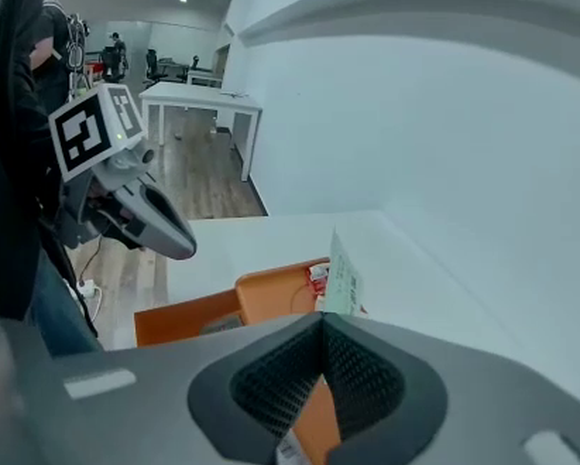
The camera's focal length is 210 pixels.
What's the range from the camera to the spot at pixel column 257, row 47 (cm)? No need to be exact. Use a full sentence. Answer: From the viewpoint of this photo, the spot at pixel column 257, row 47 is 197 cm away.
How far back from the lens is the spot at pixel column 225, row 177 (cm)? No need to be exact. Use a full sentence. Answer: The spot at pixel column 225, row 177 has a depth from the camera of 224 cm.
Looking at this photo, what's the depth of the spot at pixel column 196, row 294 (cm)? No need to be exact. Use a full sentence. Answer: From the viewpoint of this photo, the spot at pixel column 196, row 294 is 32 cm away.
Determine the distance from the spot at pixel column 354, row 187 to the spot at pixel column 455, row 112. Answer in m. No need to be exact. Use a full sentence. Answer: The spot at pixel column 354, row 187 and the spot at pixel column 455, row 112 sit about 0.45 m from each other.
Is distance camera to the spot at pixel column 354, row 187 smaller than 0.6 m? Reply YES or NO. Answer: NO.
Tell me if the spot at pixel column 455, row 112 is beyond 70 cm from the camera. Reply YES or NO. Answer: NO.
